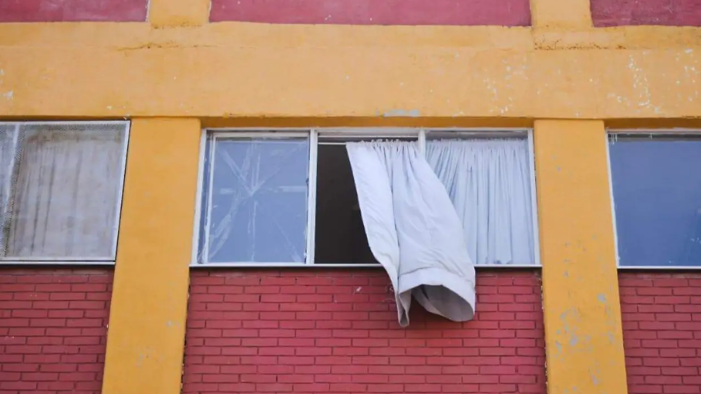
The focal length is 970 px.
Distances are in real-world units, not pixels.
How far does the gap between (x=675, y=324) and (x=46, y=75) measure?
5.76 m

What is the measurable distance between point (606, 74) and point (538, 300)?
2.15 meters

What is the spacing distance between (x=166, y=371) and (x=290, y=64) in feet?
9.38

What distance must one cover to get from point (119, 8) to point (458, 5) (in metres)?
3.09

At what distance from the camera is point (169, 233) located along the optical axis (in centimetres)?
808

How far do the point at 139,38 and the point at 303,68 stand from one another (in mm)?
1490

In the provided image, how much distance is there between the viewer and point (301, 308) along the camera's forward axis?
7.86 meters

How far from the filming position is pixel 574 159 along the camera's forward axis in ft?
26.9

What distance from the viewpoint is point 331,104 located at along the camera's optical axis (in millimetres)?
8470

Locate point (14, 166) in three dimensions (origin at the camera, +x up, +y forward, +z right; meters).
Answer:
(0.27, 8.54, -2.89)

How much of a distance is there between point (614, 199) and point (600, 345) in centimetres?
135

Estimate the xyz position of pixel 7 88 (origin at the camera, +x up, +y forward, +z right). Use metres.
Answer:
(0.95, 8.68, -3.00)

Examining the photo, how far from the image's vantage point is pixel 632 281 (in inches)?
310

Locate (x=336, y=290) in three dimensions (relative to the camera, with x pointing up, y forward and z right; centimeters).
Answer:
(-76, 791, -11)

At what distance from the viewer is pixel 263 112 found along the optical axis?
8457 millimetres

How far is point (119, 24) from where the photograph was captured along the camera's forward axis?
29.0 feet

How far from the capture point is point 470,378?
761 cm

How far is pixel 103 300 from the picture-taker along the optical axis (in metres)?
7.97
